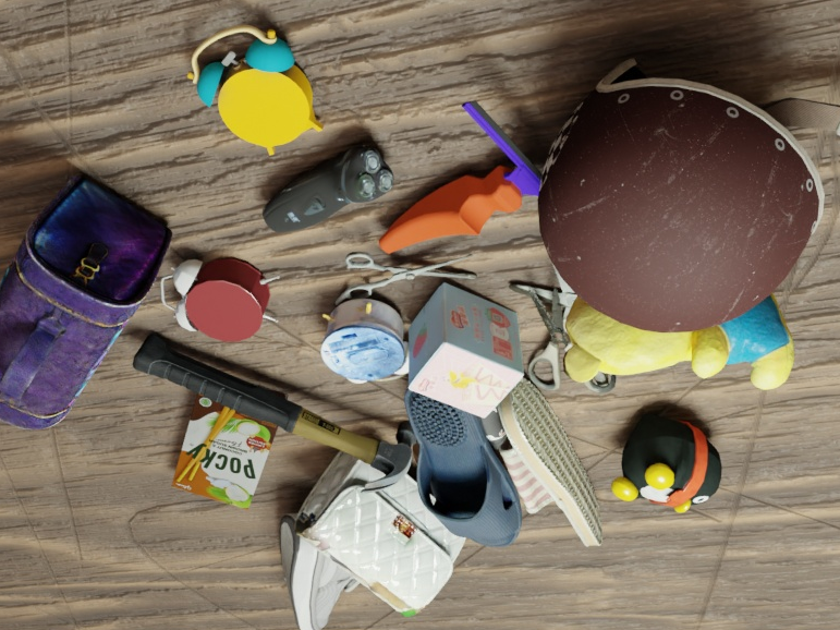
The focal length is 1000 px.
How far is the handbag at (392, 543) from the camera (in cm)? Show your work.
Opposite edges: (319, 479), (447, 583)
Physical size parallel to the image plane ≈ 19.6 cm
Size in the image = √((447 - 319)² + (583 - 479)²) = 165 px
Depth = focal length · physical size / size in the image = 1000 · 19.6 / 165 = 118.8 cm
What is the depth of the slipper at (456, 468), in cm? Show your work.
Opposite edges: (413, 391), (491, 546)
Physical size parallel to the image plane ≈ 19.4 cm
Size in the image = √((491 - 413)² + (546 - 391)²) = 174 px
Depth = focal length · physical size / size in the image = 1000 · 19.4 / 174 = 111.5 cm
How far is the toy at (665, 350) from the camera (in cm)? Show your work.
Opposite edges: (569, 347), (794, 347)
Physical size parallel to the image plane ≈ 21.4 cm
Size in the image = 794 - 569 = 225 px
Depth = focal length · physical size / size in the image = 1000 · 21.4 / 225 = 95.1 cm
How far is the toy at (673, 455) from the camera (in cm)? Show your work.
Opposite edges: (622, 451), (721, 480)
Physical size parallel to the image plane ≈ 11.3 cm
Size in the image = √((721 - 622)² + (480 - 451)²) = 103 px
Depth = focal length · physical size / size in the image = 1000 · 11.3 / 103 = 109.7 cm
